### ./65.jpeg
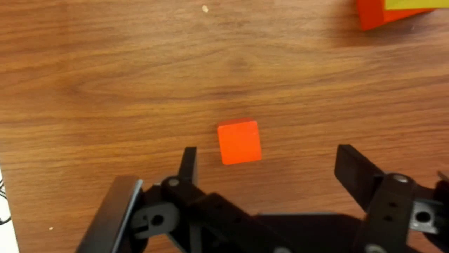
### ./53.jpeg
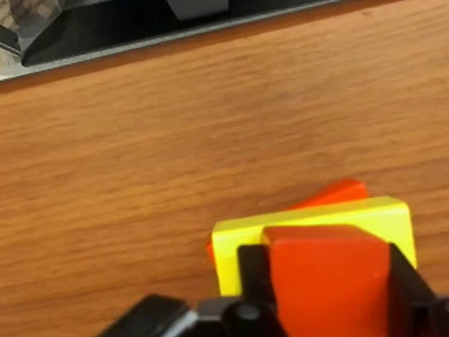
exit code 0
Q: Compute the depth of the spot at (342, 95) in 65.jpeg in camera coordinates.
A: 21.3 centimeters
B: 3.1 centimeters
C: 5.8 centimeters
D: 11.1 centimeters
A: A
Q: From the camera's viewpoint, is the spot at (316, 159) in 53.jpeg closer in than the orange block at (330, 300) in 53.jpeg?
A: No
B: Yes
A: A
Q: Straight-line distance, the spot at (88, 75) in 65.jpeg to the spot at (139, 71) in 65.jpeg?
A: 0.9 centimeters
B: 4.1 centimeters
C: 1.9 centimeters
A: B
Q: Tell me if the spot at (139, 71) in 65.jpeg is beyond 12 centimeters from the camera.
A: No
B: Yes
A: B
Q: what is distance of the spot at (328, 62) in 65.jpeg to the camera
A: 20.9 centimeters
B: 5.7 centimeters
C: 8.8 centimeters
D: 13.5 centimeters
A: A
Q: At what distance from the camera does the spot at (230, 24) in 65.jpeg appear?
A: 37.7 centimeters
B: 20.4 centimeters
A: B
